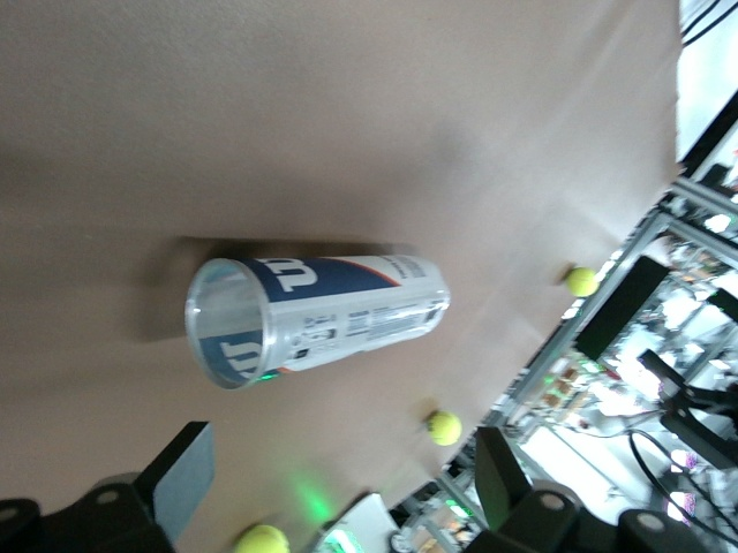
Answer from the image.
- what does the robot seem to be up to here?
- probably picking up items from the surface
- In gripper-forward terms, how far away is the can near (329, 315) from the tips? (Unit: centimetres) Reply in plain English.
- The forward offset of the can near (329, 315) from the gripper's fingertips along the gripper's axis is 10.6 cm.
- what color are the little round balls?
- yellow-green
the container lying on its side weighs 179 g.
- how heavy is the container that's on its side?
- 179 g
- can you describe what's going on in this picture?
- a clear plastic container with a white and blue label lies on its side on a plain pale surface, with a few yellow-green balls around it. black gripper fingers poke in from the bottom edge. the right side shows a blurry, cluttered background with metal framing, cables and bright lights.
